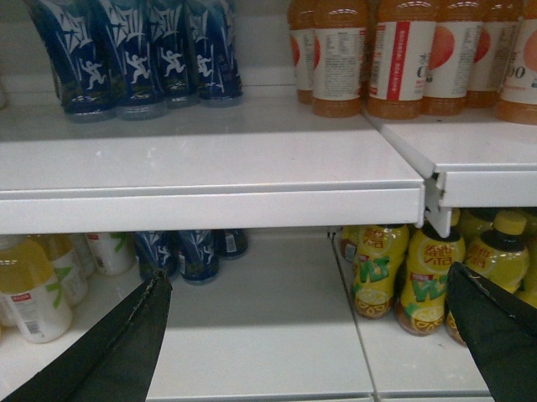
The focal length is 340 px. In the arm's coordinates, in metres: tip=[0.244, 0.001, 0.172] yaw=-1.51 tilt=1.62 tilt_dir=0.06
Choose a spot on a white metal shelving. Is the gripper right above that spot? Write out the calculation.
White metal shelving: pixel (211, 202)
Where the gripper would land: below the picture
Gap right in the picture ≈ -0.059 m
Gap up in the picture ≈ 0.162 m
Picture right, in the arm's axes = (cos(yaw), sin(yaw)) = (cos(-1.51), sin(-1.51)) = (0.061, -0.998)
Picture up, in the arm's axes = (-sin(yaw), cos(yaw)) = (0.998, 0.061)
Move = gap right × picture right + gap up × picture up = -0.059 × (0.061, -0.998) + 0.162 × (0.998, 0.061) = (0.158, 0.069) m
New position = tip + move = (0.244, 0.001) + (0.158, 0.069) = (0.402, 0.070) m
Length of the move = √(0.158² + 0.069²) = 0.172 m
Lined up (within 0.02 m)? 0.172 ≥ 0.02, so no
